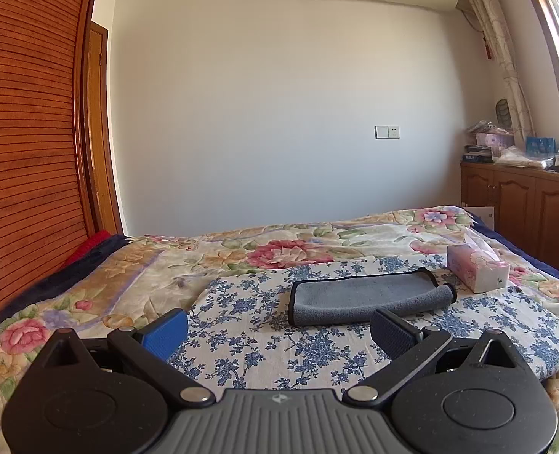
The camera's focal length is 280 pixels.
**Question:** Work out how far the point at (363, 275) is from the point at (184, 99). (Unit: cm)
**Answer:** 167.8 cm.

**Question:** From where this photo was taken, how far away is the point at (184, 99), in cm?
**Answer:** 169.8 cm.

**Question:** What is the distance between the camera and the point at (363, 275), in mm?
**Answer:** 602 mm.

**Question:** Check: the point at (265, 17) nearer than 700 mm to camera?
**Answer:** No.

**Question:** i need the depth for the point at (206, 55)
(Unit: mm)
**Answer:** 1617 mm.

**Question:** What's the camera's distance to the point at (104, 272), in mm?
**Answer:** 695 mm.

